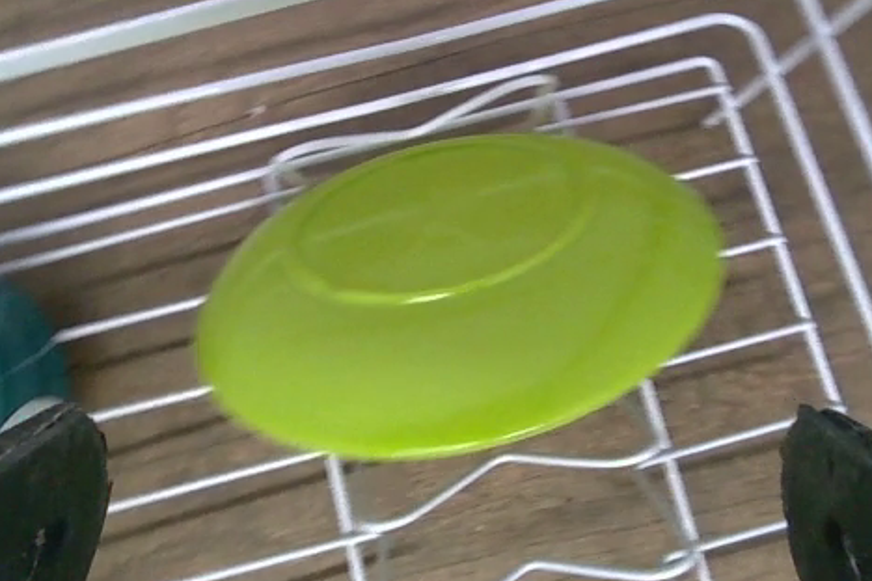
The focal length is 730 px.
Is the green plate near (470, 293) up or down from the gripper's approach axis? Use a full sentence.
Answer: For pointing at the green plate near (470, 293), the required vertical shift in the end effector's frame is down.
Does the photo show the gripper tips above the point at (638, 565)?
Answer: Yes.
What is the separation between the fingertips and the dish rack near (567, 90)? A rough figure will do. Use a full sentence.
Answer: Distance from the claw tips to the dish rack near (567, 90) is estimated at 21 centimeters.
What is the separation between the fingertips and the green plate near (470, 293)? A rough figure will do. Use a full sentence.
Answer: Distance from the claw tips to the green plate near (470, 293) is estimated at 7 centimeters.
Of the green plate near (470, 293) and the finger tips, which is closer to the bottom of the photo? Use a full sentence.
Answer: The finger tips are nearer the bottom of the photo than the green plate near (470, 293).
